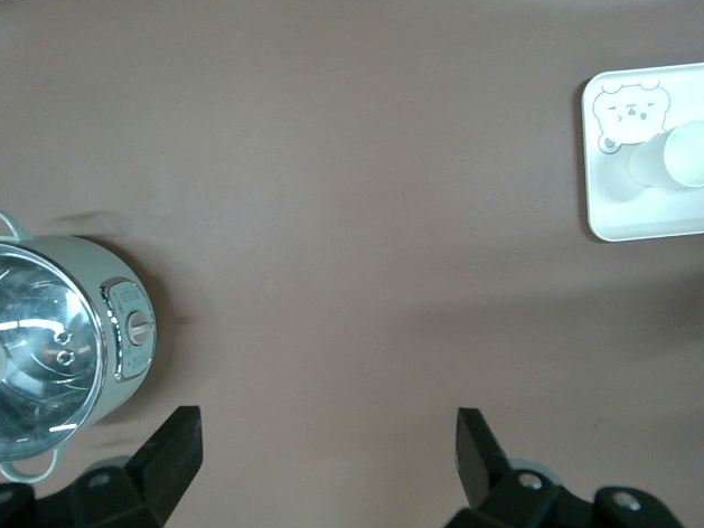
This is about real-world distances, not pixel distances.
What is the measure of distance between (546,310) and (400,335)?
0.204 metres

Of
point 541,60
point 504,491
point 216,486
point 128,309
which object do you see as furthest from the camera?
point 216,486

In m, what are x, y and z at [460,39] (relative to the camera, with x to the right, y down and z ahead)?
(0.143, -0.295, 0.568)

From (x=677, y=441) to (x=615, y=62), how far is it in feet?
1.742

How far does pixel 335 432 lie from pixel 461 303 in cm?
25.1

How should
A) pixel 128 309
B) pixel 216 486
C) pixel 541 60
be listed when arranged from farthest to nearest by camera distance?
pixel 216 486 > pixel 541 60 > pixel 128 309

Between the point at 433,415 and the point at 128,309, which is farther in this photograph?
the point at 433,415

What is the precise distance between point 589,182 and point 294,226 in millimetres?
397

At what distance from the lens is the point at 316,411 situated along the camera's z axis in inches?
23.71

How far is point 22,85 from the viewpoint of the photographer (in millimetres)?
577

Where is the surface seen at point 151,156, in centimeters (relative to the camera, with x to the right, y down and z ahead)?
(-26.8, -14.5, 58.1)

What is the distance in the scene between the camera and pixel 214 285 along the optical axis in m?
0.592

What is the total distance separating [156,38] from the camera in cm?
57.2

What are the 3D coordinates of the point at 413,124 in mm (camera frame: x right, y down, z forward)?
(82, -185, 576)

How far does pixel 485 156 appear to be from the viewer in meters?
0.577

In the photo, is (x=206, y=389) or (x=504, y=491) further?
(x=206, y=389)

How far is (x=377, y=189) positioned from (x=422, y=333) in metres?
0.205

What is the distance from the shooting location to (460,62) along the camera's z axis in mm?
570

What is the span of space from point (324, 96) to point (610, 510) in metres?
0.563

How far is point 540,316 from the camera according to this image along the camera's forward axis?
591mm

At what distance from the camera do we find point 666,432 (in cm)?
60.0

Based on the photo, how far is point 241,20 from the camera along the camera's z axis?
569 millimetres
